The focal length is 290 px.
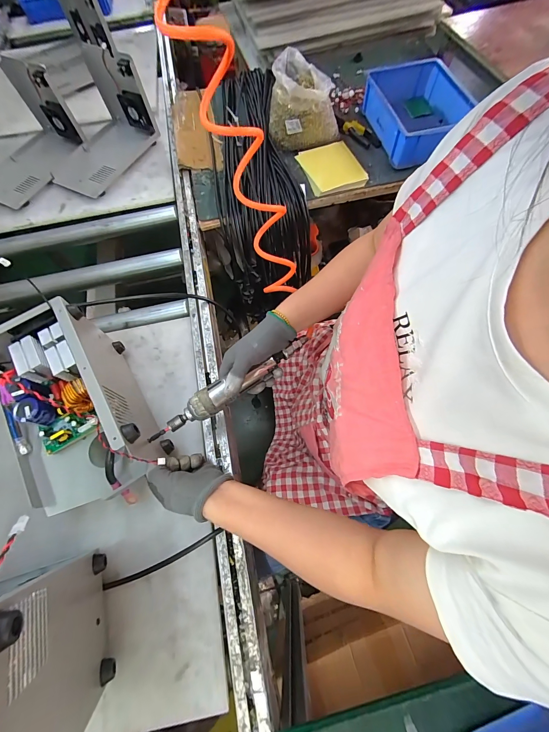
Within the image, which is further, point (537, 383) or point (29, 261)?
point (29, 261)

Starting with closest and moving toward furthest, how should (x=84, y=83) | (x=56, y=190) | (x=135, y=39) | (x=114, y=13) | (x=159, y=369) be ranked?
(x=159, y=369) → (x=56, y=190) → (x=84, y=83) → (x=135, y=39) → (x=114, y=13)

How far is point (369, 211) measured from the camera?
1.225 metres

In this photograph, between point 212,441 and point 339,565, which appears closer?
point 339,565

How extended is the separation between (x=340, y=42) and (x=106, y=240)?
988mm

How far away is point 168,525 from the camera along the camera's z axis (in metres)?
0.439

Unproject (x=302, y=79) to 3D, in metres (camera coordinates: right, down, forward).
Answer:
(0.070, -0.724, 0.733)

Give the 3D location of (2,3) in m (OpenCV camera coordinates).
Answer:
(-1.108, -1.478, 1.186)

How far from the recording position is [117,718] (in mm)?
354

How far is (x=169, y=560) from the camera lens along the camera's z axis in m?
0.410

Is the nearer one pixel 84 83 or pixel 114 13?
pixel 84 83

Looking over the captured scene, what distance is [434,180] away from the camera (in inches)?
9.19

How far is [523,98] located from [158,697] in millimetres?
681

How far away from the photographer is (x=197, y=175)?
2.493 feet

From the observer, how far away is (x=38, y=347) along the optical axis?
16.33 inches

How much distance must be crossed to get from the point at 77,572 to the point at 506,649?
48.7 cm

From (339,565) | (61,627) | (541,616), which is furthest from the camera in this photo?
(61,627)

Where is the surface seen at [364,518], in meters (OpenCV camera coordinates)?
(0.159, 0.269, 0.511)

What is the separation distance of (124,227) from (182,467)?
2.106ft

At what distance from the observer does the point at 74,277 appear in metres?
0.668

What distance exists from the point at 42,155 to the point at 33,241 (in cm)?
26.1

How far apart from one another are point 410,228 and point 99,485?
491mm

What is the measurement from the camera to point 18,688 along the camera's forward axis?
0.818 feet
